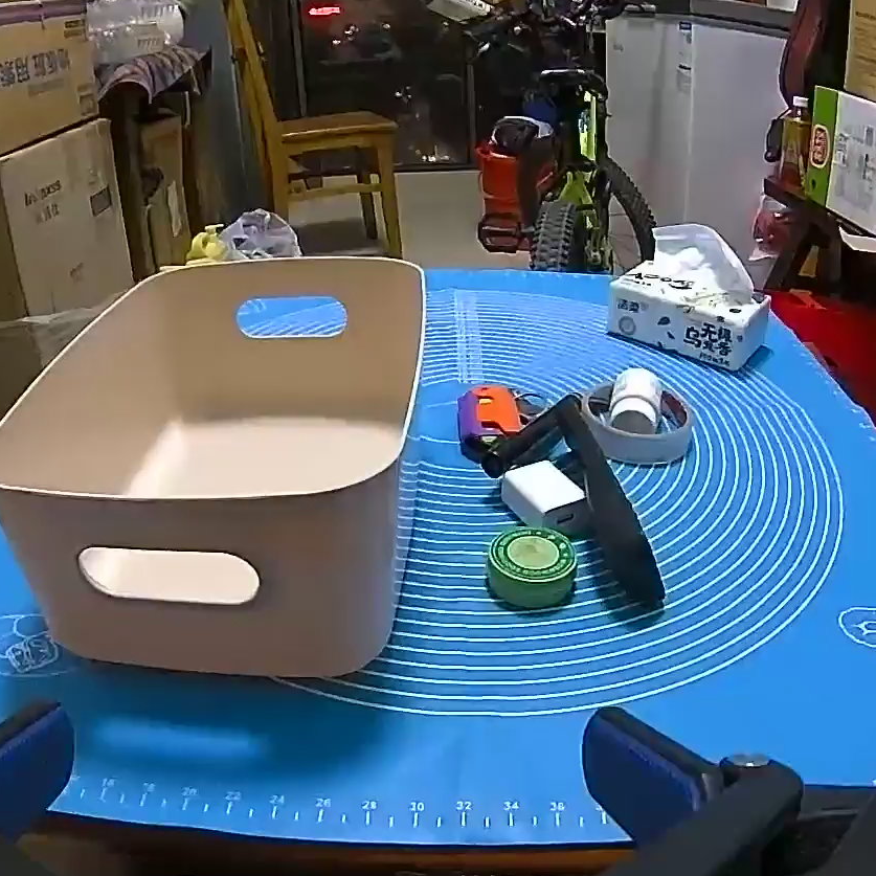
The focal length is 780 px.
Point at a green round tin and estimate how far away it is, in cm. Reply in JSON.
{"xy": [529, 563], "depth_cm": 40.0}
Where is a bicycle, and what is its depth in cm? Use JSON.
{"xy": [563, 174], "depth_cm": 114.6}
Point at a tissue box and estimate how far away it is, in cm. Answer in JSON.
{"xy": [689, 320], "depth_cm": 60.5}
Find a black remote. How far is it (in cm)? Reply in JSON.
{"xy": [618, 509], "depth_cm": 39.8}
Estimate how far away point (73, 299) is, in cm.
120.4
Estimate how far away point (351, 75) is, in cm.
293.1
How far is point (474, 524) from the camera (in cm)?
45.9
